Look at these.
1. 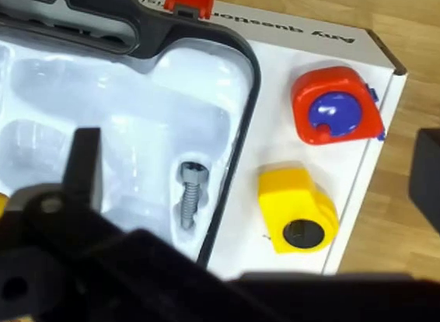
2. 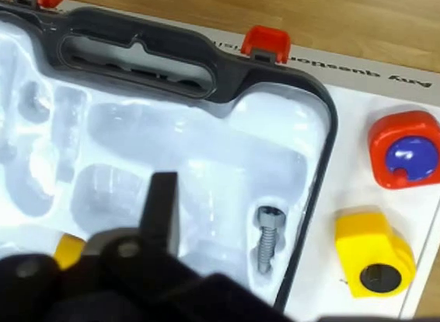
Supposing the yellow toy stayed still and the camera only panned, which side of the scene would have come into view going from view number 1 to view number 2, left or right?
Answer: left
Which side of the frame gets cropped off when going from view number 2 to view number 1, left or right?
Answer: left
